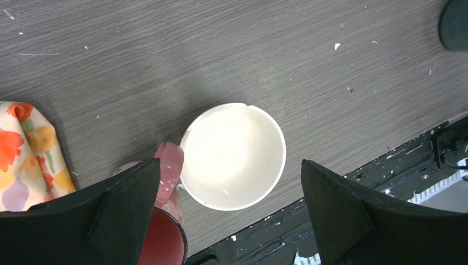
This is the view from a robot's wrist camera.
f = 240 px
is the orange floral cloth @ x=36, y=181 more right than the gripper fingers
A) Yes
B) No
B
How much farther forward along the gripper's pointing direction is the white bowl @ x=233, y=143 than the fingertips?
A) 6.1 centimeters
B) 10.3 centimeters
B
